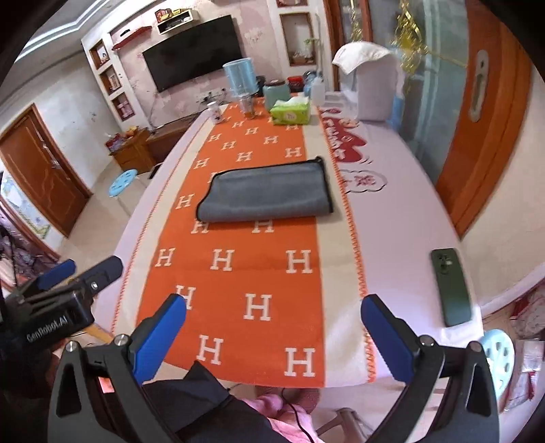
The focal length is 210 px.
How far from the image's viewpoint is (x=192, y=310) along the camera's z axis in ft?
1.135

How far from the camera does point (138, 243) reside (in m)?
0.476

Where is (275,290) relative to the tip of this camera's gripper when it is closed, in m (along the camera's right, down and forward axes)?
(0.001, 0.059, 0.217)

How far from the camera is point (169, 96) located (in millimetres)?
1902

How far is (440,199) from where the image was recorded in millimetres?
410

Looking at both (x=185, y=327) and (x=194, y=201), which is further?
(x=194, y=201)

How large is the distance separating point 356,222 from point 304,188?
13.9cm

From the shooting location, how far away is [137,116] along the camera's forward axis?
6.513 ft

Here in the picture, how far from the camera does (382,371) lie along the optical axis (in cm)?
23.3

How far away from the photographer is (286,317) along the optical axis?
315 millimetres

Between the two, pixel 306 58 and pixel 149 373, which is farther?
pixel 306 58

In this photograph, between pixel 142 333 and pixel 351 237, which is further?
pixel 351 237

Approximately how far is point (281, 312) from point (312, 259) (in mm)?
109

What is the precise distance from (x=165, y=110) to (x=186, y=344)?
109.16 inches

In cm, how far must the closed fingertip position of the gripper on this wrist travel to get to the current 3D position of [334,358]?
21.9

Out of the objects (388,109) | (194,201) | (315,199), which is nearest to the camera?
(315,199)

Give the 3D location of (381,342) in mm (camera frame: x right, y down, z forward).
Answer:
(53, 53, 83)

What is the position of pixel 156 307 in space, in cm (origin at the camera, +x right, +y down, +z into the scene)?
(-23.9, 15.0, 35.9)

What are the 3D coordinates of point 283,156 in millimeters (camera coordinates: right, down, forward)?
(27, -221, 565)

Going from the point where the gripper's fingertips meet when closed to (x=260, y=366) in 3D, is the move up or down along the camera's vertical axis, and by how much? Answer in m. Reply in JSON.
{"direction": "down", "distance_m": 0.166}

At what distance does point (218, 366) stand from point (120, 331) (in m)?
0.256

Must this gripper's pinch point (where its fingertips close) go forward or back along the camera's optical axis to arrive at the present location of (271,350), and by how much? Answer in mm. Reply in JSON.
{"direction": "forward", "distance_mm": 158}

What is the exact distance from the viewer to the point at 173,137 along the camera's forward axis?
201.5 cm

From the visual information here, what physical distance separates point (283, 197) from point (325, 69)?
6.353 feet

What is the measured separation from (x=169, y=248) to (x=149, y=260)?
0.065 meters

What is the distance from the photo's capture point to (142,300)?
373 mm

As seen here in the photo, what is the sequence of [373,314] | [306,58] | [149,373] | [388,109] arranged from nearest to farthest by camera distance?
1. [149,373]
2. [373,314]
3. [388,109]
4. [306,58]
